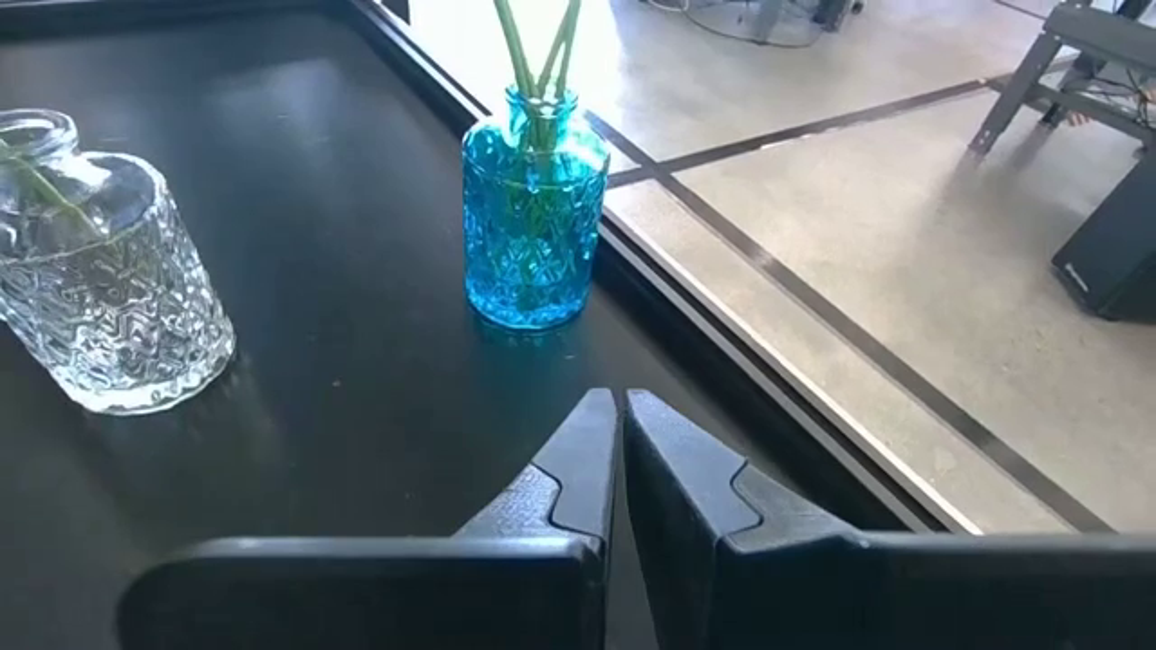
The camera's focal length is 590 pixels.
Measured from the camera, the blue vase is 24.9 cm away.
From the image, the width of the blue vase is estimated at 5.9 cm.
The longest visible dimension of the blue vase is 10.5 cm.
